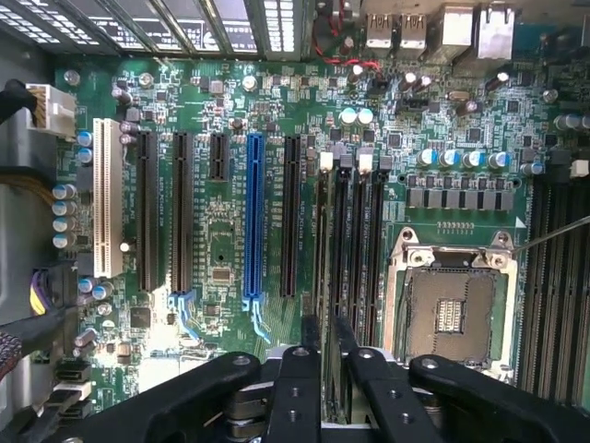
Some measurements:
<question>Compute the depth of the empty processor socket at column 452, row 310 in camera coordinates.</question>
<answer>Roughly 21.1 cm</answer>
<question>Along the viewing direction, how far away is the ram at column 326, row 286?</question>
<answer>Roughly 20.9 cm</answer>
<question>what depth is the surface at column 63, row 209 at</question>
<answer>Roughly 19.8 cm</answer>
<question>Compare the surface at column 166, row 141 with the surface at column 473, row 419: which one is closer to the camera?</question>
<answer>The surface at column 473, row 419</answer>
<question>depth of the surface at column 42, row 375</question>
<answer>Roughly 20.6 cm</answer>
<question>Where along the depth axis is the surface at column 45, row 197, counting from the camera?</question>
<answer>Roughly 19.9 cm</answer>
